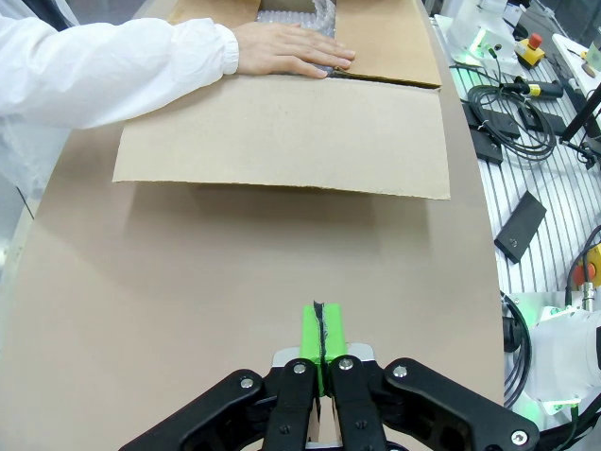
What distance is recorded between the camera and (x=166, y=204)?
37.8 cm

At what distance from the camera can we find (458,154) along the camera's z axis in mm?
432

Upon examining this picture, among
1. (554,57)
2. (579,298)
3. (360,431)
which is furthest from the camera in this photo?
(554,57)

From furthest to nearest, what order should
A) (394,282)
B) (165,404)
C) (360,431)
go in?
(394,282)
(165,404)
(360,431)

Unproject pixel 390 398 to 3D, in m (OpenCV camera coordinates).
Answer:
(0.027, 0.052, 0.092)

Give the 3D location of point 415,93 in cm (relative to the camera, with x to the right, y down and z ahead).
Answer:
(11.9, -13.9, 32.5)

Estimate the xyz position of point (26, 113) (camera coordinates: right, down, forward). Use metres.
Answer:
(-0.276, -0.116, 0.253)

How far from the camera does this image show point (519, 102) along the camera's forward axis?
2.194ft

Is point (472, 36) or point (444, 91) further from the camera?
point (472, 36)

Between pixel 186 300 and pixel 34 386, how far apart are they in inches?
8.77

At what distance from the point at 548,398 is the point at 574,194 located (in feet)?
1.484

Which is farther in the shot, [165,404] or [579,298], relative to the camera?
[579,298]

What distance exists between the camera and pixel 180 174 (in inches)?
11.76

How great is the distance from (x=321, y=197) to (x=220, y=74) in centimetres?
17.6

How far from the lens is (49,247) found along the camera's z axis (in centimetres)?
34.6

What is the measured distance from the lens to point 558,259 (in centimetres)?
50.9

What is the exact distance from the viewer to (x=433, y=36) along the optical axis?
55.8 cm

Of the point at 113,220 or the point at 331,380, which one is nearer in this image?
the point at 331,380

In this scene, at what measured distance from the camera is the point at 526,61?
0.744m

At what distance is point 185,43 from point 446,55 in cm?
71.1

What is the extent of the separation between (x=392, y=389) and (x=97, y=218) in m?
0.393

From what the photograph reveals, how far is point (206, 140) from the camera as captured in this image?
30.6 cm

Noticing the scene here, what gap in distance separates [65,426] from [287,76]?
44.4 centimetres
